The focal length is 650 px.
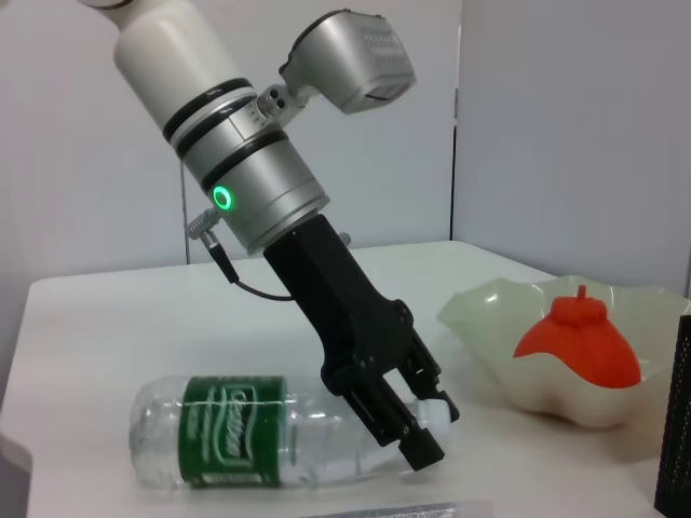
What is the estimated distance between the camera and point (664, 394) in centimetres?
40.9

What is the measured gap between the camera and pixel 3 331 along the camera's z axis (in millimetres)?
802

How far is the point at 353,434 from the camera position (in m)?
0.37

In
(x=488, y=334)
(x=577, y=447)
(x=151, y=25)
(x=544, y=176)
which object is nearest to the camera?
(x=151, y=25)

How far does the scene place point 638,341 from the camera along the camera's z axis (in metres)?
0.54

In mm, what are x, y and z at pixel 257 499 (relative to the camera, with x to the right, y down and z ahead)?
(-53, 132, 363)

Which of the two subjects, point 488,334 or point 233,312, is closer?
point 488,334

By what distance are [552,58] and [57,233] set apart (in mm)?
628

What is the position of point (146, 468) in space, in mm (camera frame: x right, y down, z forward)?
(-112, 113, 357)

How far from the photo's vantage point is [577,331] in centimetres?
44.8

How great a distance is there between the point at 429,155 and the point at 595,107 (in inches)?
10.97

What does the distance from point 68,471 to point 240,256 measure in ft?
1.69

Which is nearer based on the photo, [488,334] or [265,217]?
[265,217]

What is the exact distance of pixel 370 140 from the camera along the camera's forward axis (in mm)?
923

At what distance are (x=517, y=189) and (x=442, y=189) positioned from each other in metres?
0.15

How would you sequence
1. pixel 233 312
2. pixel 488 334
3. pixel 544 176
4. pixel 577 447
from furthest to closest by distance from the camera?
pixel 544 176
pixel 233 312
pixel 488 334
pixel 577 447

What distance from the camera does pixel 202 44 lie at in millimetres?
343

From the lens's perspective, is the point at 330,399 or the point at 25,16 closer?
the point at 330,399

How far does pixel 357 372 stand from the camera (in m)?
0.33

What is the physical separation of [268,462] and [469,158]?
68.5 centimetres

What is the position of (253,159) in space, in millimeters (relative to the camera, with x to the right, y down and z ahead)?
(-52, -53, 339)

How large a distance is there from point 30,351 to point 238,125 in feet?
1.15

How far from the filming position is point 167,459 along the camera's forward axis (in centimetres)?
35.0
